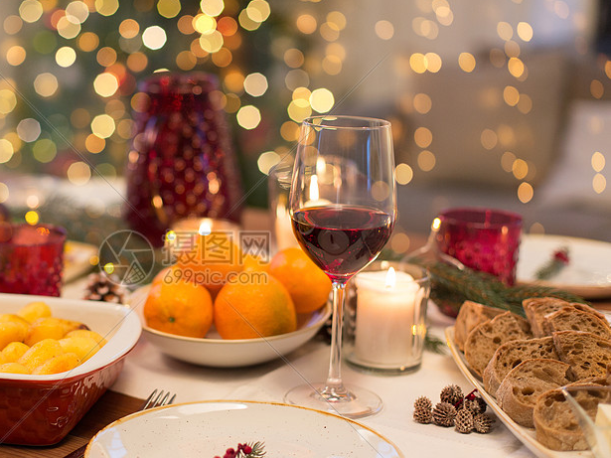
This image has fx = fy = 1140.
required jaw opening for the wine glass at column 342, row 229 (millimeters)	75
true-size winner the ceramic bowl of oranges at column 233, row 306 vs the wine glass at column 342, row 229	wine glass
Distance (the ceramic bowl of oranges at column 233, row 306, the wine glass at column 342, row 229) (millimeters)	135
